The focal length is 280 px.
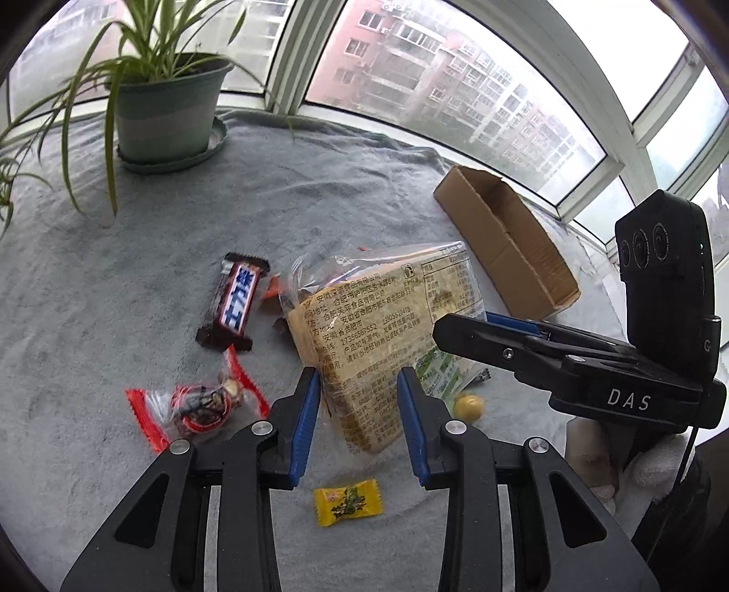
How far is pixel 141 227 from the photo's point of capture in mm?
187

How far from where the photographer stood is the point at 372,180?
33.3 centimetres

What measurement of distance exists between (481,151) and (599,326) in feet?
1.529

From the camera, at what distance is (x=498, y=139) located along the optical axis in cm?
49.9

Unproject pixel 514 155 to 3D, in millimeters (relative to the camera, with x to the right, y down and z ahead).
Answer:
(380, -364, 540)

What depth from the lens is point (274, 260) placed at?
0.736 ft

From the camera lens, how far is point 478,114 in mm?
443

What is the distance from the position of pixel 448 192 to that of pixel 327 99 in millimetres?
263

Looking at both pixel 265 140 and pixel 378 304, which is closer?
pixel 378 304

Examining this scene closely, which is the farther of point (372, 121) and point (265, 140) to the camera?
point (372, 121)

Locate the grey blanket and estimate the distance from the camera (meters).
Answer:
(136, 273), 0.170 meters

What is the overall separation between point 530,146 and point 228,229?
690 millimetres

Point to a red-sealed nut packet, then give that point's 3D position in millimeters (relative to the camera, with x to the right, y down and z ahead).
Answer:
(196,405), at (-89, 56, 127)

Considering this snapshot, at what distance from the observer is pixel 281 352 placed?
0.190 metres

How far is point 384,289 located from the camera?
133 millimetres

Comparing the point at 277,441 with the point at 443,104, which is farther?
the point at 443,104

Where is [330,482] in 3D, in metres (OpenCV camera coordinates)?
(-0.019, 0.118, 0.157)

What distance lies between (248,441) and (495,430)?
231mm

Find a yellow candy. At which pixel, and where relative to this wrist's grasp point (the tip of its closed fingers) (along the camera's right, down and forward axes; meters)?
(348,501), offset (-0.007, 0.093, 0.018)

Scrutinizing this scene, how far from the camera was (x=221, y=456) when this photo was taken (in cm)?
6.8

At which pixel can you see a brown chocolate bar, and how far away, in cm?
[237, 304], 17.7 cm
